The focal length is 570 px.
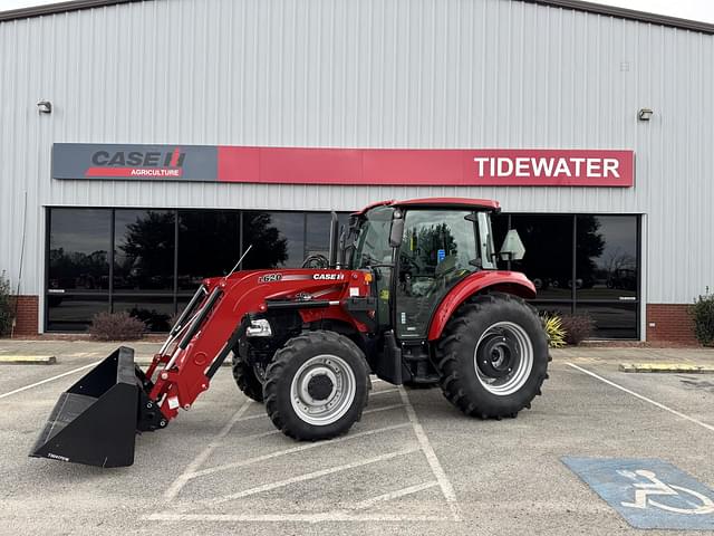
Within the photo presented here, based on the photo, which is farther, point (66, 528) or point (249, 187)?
point (249, 187)

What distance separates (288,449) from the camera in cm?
525

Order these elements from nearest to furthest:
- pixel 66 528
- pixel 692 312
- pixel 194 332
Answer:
pixel 66 528 → pixel 194 332 → pixel 692 312

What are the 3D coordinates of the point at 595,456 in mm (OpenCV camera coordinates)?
(2136, 1685, 5141)

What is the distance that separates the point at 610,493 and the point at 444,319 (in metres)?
2.32

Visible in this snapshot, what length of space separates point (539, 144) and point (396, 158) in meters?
3.30

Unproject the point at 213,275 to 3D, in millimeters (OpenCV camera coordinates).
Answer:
(-3319, 168, 13273)

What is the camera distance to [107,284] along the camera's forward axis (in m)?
13.3

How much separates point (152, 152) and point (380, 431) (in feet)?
31.6

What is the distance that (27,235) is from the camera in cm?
1306

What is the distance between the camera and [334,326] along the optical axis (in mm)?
6215

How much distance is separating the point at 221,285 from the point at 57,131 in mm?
9793

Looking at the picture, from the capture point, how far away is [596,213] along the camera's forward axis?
520 inches

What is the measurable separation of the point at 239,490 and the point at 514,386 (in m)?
3.41

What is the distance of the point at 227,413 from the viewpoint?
6.62 metres

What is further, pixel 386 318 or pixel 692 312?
pixel 692 312

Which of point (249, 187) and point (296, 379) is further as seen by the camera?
point (249, 187)

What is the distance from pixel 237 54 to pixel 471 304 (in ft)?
31.3

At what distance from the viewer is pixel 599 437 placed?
5746 mm

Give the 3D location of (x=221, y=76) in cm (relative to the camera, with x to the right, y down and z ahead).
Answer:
(-311, -439, 1316)

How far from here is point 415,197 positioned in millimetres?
12977

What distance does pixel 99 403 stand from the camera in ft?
14.5

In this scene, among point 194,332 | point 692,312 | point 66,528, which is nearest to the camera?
point 66,528
